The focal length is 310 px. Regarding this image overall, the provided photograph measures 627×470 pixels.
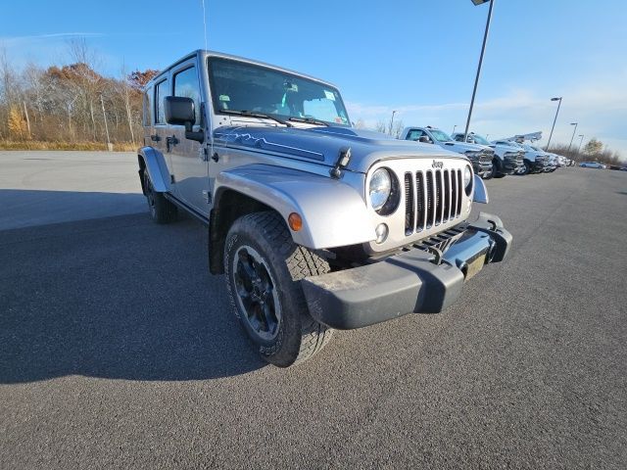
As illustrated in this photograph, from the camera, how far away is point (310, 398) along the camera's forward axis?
69.8 inches

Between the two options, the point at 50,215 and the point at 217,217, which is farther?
the point at 50,215

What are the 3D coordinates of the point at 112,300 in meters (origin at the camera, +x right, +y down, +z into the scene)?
(-1.74, 0.56, 2.71)

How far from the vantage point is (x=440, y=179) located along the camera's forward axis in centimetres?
209

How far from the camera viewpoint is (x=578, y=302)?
3027 mm

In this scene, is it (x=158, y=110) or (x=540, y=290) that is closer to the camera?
(x=540, y=290)

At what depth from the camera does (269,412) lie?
1667 mm

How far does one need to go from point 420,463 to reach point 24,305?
313 cm

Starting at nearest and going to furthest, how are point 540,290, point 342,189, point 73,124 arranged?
point 342,189
point 540,290
point 73,124

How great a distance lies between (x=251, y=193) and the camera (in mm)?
1838

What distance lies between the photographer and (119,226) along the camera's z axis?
4902 millimetres

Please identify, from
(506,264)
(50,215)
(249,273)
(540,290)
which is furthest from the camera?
(50,215)

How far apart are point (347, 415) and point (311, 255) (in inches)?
34.6

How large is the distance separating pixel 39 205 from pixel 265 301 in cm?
654

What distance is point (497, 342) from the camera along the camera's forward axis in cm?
236

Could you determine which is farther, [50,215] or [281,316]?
[50,215]

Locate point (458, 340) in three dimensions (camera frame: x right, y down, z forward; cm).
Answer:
(110, 80, 236)

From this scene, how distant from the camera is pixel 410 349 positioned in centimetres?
223

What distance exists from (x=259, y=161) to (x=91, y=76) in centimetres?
4218

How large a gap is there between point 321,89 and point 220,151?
1.61 meters

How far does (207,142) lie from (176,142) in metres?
1.09

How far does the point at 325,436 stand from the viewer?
1549 mm

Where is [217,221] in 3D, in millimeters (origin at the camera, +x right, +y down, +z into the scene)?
(-737, -101, 2383)
